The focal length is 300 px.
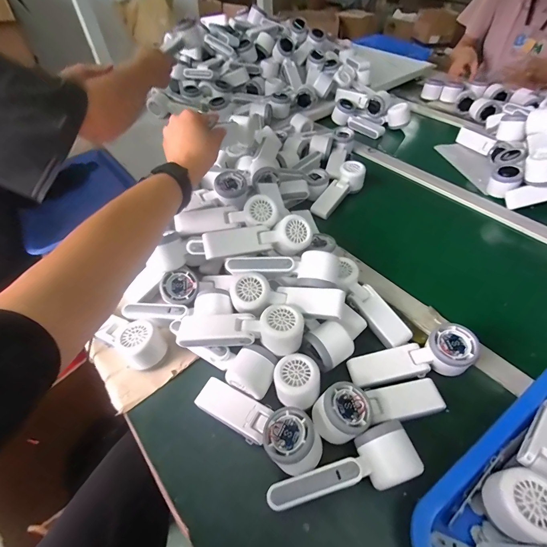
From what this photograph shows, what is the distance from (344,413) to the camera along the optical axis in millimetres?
346

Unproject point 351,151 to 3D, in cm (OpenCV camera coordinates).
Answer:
(20.6, -32.3, 80.0)

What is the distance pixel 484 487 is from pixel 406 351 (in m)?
0.16

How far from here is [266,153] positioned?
0.66 metres

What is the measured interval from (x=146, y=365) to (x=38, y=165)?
376 millimetres

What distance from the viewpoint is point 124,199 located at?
0.33m

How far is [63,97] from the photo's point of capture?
458mm

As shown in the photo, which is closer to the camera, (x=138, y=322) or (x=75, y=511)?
(x=138, y=322)

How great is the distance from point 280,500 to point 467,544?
194mm

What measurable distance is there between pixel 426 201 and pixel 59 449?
1.19 m

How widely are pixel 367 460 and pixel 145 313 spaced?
1.179 feet

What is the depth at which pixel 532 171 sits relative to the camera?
2.037ft

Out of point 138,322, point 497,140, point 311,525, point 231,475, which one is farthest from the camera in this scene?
point 497,140

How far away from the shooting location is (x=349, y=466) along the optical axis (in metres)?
0.32

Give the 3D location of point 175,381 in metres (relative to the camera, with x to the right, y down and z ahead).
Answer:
(-0.141, 0.156, 0.434)

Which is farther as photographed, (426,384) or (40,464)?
(40,464)

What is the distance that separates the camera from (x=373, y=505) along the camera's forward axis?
32.6cm

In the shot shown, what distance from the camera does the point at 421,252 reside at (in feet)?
2.11

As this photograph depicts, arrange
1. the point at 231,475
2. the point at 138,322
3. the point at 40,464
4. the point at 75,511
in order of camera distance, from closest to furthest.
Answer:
the point at 231,475 → the point at 138,322 → the point at 75,511 → the point at 40,464

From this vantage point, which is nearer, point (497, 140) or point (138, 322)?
point (138, 322)

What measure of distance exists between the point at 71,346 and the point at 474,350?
0.45 m

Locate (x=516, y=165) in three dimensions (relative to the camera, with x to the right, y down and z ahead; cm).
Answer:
(54.9, -24.4, 68.2)

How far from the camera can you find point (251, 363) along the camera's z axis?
0.39 meters
